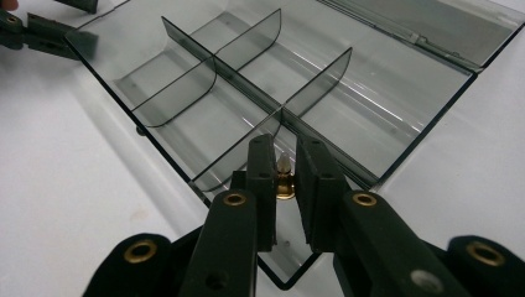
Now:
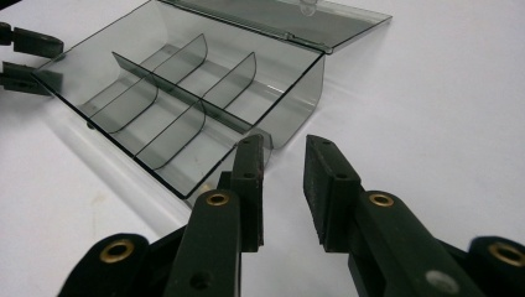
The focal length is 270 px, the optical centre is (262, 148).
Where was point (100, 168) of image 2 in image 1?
[141, 172]
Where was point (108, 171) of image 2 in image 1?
[150, 177]
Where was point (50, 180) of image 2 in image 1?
[79, 175]
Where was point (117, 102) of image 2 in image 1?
[168, 90]
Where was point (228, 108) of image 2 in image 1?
[306, 116]
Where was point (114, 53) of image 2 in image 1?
[164, 19]
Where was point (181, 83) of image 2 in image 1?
[243, 70]
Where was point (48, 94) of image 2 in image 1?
[80, 59]
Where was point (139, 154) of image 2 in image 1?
[200, 176]
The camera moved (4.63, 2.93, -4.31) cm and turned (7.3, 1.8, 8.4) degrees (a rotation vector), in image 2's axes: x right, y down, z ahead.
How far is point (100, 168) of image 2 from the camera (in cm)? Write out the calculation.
In image 1: (141, 172)
Lens distortion: small
With the camera's turn undone = (141, 172) rotated by (-7.3, -1.8, -8.4) degrees = (135, 227)
Disparity in y = 227 − 168 = 59 px
Pixels from centre = 227 − 148 = 79 px
Depth = (focal length × move down − pixels from centre × move ahead) / disparity = (270 × 2.93 − 79 × (-4.31)) / 59 = (791.1 − (-340.49)) / 59 = 1131.59 / 59 = 19.2 cm
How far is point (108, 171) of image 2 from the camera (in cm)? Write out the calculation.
In image 1: (150, 177)
Lens distortion: small
With the camera's turn undone = (150, 177) rotated by (-7.3, -1.8, -8.4) degrees = (145, 231)
Disparity in y = 231 − 171 = 60 px
Pixels from centre = 231 − 148 = 83 px
Depth = (focal length × move down − pixels from centre × move ahead) / disparity = (270 × 2.93 − 83 × (-4.31)) / 60 = (791.1 − (-357.73)) / 60 = 1148.83 / 60 = 19.1 cm
